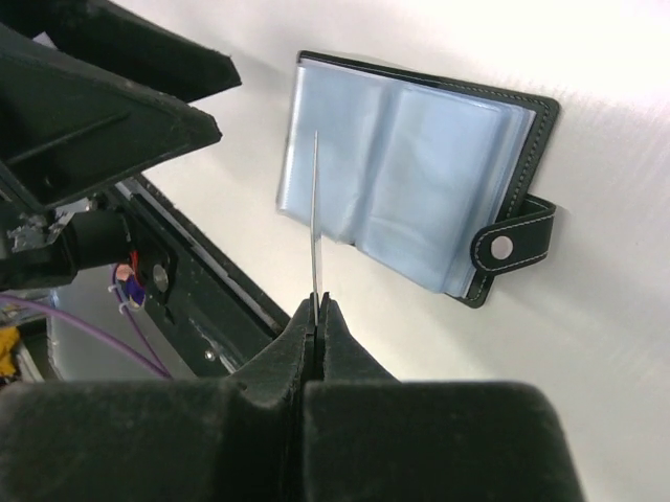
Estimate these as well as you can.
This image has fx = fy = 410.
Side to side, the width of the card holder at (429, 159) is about 4.0 inches.
